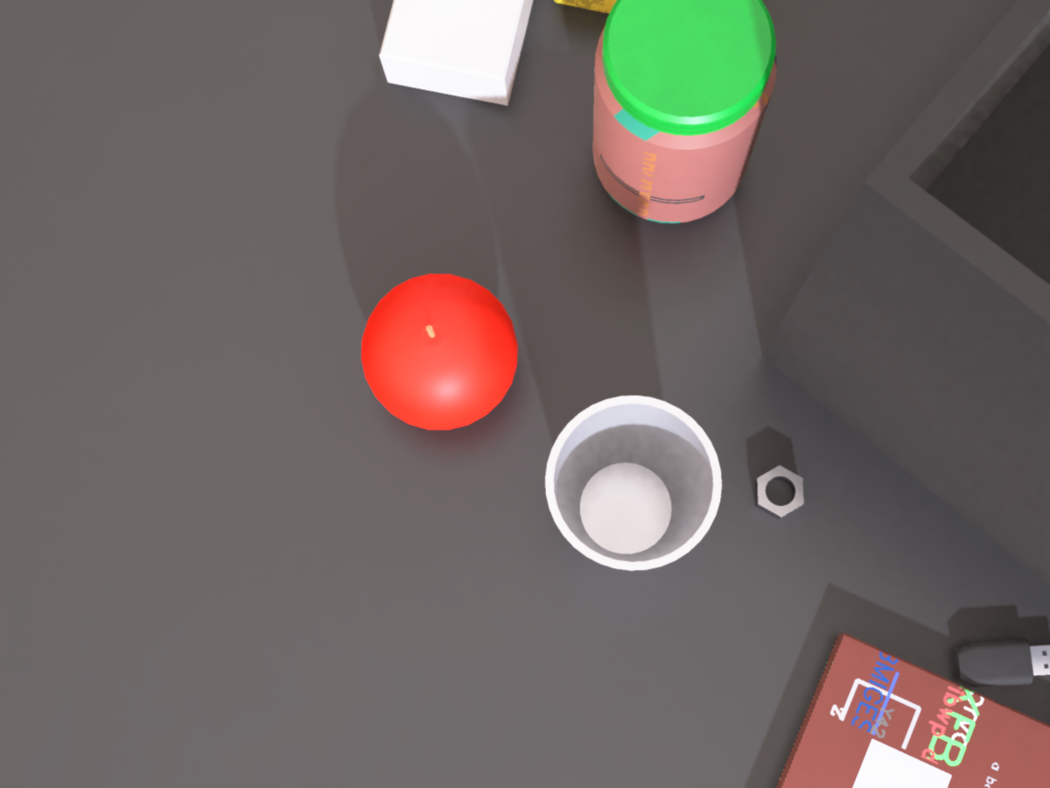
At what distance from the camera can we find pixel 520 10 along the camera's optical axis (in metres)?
0.603

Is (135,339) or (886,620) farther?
(135,339)

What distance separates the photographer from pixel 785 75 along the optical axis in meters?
0.624

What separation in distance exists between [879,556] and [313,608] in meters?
0.245

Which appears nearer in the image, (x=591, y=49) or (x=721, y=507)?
(x=721, y=507)

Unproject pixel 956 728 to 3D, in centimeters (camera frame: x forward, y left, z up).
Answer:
(55.2, -17.6, -13.6)

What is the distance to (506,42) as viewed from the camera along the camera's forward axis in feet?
1.967

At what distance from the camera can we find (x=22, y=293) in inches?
24.33

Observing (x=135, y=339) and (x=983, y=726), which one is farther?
(x=135, y=339)

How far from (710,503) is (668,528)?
83mm

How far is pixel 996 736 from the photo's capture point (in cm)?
55.0

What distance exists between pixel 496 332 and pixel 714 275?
11.4cm

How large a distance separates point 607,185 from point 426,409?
0.443 ft

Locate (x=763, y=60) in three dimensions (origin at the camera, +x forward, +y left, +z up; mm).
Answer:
(504, -89, 124)

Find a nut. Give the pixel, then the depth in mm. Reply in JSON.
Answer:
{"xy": [787, 478], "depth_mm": 577}

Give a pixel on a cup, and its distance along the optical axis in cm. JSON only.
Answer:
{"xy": [633, 482], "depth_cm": 58.5}

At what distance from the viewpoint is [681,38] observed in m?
0.507

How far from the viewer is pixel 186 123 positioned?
0.631m

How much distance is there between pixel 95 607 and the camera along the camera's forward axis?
1.931ft
